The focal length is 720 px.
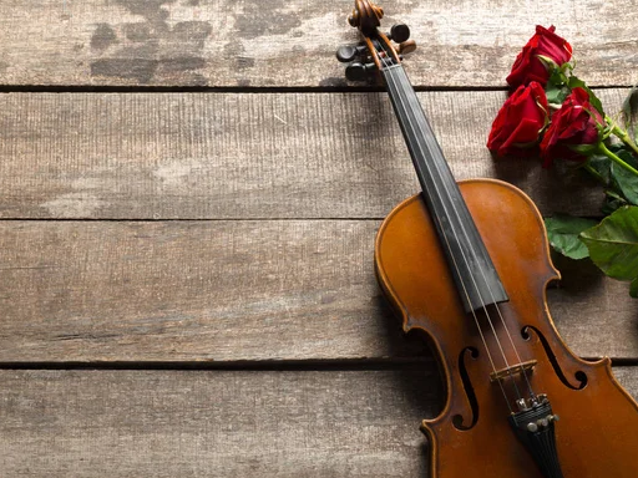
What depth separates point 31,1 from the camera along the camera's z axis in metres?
1.21

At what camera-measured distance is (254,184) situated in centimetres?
113

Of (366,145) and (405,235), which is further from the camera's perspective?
(366,145)

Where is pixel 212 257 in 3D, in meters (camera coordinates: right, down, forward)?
(-0.16, 0.03, 1.10)

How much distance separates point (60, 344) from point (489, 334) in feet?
2.03

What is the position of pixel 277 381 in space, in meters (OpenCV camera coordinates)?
(-0.06, 0.21, 1.06)

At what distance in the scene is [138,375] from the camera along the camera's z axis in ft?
3.48

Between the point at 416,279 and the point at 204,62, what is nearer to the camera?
the point at 416,279

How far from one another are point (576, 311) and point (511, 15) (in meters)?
0.51

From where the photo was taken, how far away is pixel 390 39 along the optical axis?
3.53ft

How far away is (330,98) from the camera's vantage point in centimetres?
118

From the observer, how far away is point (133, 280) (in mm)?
1093

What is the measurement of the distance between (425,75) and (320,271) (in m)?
0.38

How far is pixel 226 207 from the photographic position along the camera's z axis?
1125 millimetres

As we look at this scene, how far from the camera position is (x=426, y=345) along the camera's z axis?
1044 millimetres

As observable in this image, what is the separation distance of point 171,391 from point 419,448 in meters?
0.37

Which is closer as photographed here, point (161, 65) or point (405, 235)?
point (405, 235)

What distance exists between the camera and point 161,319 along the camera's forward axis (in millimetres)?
1078

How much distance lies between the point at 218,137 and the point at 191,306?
0.90 ft

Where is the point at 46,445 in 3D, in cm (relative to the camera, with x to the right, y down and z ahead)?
(-39, 30, 103)

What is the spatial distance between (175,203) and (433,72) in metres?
0.47
